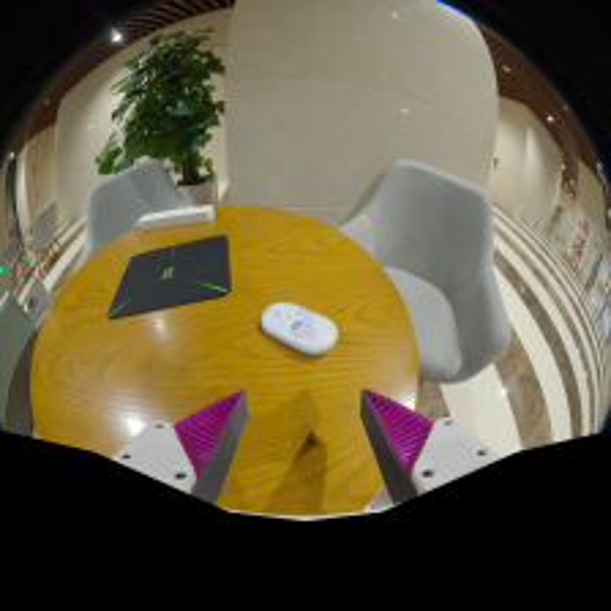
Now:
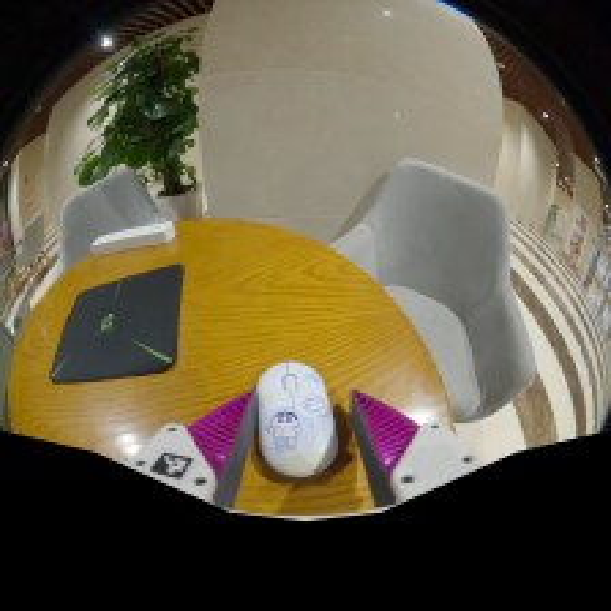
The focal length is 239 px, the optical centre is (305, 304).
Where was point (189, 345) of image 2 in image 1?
[239, 281]
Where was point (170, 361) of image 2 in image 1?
[226, 291]
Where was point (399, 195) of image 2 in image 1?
[395, 190]
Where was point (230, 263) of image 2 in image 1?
[262, 235]
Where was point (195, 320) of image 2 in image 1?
[241, 268]
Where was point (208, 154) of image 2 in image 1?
[233, 150]
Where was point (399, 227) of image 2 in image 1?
[394, 218]
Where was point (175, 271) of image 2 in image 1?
[222, 239]
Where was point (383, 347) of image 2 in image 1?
[365, 286]
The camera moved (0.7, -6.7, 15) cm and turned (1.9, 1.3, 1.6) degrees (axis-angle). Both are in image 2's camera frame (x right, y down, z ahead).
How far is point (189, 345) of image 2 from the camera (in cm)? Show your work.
In image 1: (239, 281)
Lens distortion: too large to triangulate
Estimated depth: about 24.0 cm
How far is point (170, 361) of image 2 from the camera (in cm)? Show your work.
In image 1: (226, 291)
Lens distortion: too large to triangulate
Estimated depth: about 22.1 cm
